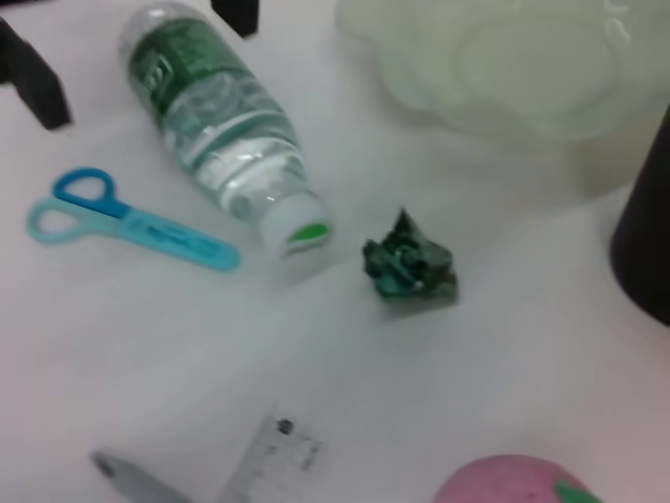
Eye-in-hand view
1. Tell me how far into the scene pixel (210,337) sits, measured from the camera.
0.298 metres.
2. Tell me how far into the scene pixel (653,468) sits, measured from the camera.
0.244 metres.
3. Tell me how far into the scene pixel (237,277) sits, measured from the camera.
0.315 metres.
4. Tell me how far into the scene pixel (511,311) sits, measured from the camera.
0.288 metres.
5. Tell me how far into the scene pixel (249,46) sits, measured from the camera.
0.414 metres.
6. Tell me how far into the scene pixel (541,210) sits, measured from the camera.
0.317 metres.
